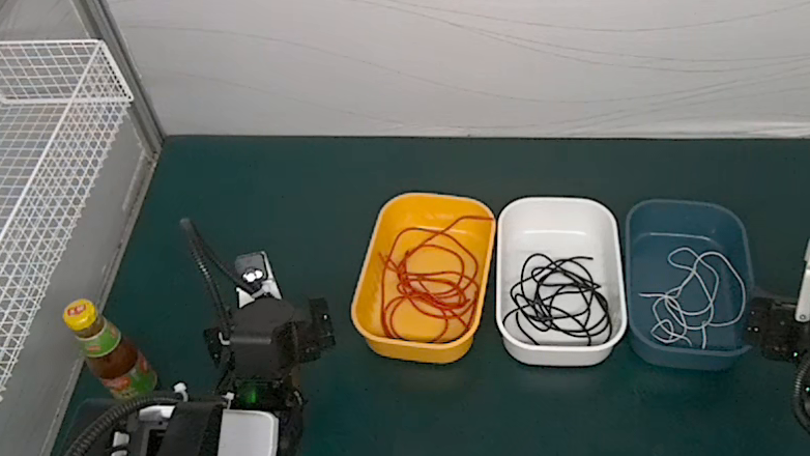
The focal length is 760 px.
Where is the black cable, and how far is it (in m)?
(553, 294), 1.024 m
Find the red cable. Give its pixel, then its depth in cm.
(433, 283), 105.6 cm
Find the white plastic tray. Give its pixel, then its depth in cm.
(561, 260), 106.7 cm
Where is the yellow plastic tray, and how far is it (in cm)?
(422, 276), 105.7 cm
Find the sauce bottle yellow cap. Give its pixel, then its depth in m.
(115, 363), 0.856 m
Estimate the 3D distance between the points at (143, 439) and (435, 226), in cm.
61.5
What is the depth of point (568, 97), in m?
1.200
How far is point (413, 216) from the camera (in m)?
1.067
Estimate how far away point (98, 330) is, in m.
0.817
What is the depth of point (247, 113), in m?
1.224
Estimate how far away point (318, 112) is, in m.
1.223
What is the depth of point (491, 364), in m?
0.984
